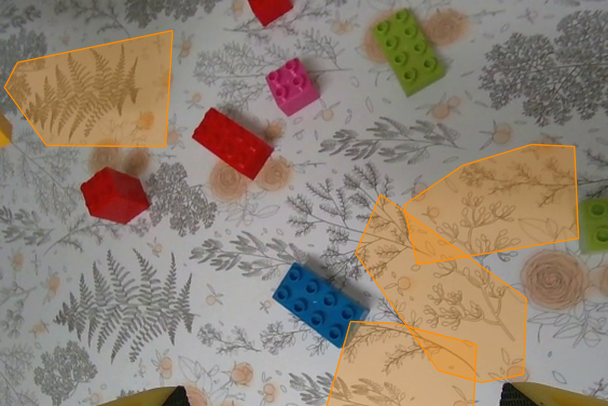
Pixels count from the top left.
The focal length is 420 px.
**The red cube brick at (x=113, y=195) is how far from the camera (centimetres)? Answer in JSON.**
{"result_cm": 34.7}

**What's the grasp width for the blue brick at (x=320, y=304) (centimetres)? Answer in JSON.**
{"result_cm": 3.2}

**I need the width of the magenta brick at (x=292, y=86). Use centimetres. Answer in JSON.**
{"result_cm": 3.2}

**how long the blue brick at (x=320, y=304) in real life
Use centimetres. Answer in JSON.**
{"result_cm": 6.5}

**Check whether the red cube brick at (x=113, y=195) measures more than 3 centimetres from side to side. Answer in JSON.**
{"result": true}

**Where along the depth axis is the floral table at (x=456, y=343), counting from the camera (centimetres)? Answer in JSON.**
{"result_cm": 28.4}

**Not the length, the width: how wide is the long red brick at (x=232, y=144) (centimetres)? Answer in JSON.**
{"result_cm": 3.1}

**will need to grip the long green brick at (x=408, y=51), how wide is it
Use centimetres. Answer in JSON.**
{"result_cm": 3.4}

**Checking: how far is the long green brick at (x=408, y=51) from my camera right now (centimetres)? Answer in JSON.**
{"result_cm": 31.6}

